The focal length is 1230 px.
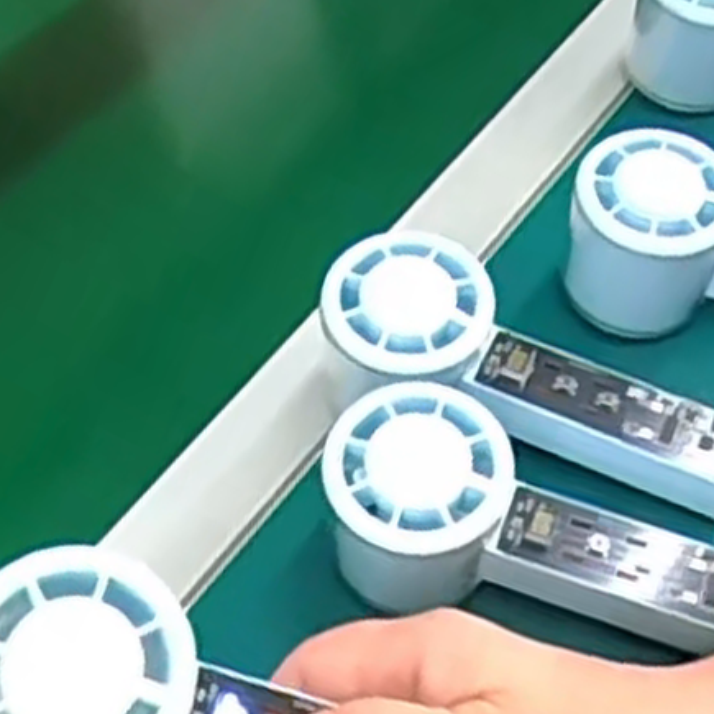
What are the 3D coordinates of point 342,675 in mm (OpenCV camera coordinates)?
(-4, 87, 341)

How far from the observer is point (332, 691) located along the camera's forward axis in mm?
338

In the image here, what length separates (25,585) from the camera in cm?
30.3

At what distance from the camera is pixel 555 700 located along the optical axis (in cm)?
30.8

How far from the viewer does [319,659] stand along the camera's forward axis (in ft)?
1.143

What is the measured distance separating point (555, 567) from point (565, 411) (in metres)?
0.057

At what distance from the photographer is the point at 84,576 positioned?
0.307 m

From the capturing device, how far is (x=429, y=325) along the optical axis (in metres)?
0.407

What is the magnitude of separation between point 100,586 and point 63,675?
0.022 m

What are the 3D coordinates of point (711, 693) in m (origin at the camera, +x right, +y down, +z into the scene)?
(0.092, 0.087, 0.318)

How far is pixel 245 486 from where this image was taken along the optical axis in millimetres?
458

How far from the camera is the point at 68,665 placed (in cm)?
29.9

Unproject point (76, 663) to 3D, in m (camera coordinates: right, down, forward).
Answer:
(-0.067, 0.073, 0.299)

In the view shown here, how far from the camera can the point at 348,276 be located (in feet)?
1.377
